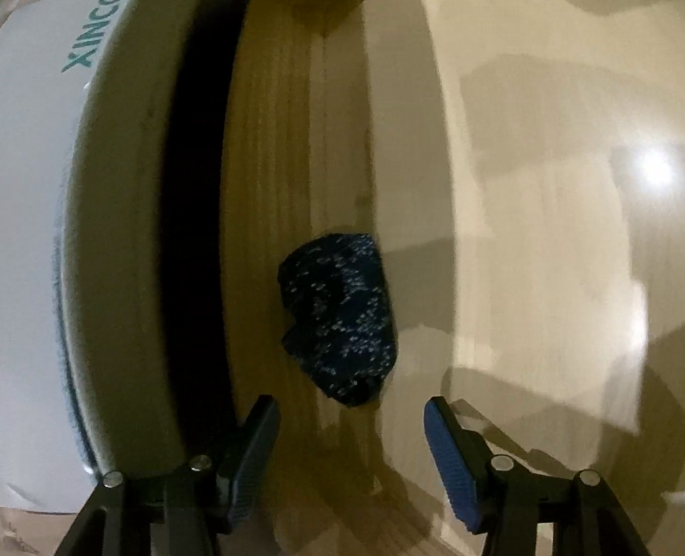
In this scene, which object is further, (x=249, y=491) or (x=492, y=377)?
(x=492, y=377)

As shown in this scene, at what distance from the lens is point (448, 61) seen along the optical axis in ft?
0.374

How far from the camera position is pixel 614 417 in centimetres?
6.2

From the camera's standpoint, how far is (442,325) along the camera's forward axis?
0.423 feet

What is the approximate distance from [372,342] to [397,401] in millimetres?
37

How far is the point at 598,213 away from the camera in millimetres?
70

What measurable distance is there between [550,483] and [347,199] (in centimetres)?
17.3

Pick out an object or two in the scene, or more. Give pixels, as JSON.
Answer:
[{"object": "white box", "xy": [14, 250]}]

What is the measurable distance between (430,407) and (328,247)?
0.090 m

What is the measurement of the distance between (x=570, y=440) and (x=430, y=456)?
0.075 metres

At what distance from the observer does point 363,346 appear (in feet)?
0.481

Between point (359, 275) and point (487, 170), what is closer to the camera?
point (487, 170)

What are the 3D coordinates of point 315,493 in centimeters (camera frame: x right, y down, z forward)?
(-1.8, 13.6, 16.5)

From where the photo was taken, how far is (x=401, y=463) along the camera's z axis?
0.150m

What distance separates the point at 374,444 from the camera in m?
0.170

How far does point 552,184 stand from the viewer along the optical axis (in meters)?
0.084

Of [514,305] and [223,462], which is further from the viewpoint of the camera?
[514,305]

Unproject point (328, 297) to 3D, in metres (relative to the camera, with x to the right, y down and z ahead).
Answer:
(-0.007, 0.009, 0.150)
